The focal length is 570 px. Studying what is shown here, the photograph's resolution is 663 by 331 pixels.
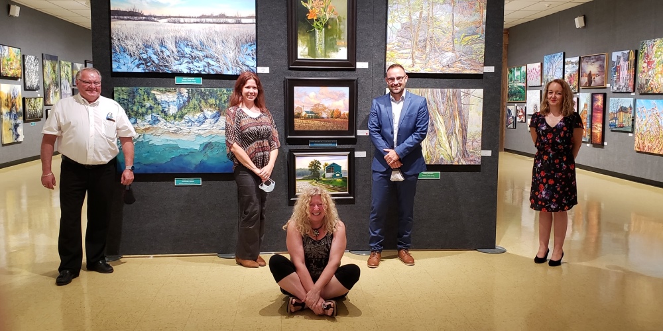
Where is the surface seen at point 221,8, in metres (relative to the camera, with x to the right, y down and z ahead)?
(-0.98, -1.40, 5.06)

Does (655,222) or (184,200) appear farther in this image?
(655,222)

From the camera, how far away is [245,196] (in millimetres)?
4844

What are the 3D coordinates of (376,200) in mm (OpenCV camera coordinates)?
(399, 316, 5066)

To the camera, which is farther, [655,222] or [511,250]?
[655,222]

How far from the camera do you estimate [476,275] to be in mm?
4715

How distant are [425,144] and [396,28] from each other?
44.0 inches

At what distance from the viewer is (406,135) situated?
16.4ft

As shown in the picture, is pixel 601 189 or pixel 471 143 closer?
pixel 471 143

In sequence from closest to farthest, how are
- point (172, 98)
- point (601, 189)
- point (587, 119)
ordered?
point (172, 98) → point (601, 189) → point (587, 119)

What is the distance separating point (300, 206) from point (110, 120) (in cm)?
187

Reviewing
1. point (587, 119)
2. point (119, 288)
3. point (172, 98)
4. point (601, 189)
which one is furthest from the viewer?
point (587, 119)

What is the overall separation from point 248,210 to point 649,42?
8363 millimetres

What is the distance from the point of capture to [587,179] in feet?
35.6

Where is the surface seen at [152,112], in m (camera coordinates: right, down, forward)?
(-1.60, -0.47, 5.10)

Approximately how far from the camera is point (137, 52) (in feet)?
16.4

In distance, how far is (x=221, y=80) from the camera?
16.9 ft

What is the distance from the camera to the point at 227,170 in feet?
17.2

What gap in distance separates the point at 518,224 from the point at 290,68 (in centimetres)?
340

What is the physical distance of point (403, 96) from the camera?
5.04m

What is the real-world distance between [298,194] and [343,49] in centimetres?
140

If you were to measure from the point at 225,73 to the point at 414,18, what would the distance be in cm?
180

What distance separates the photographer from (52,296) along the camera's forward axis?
13.6 ft
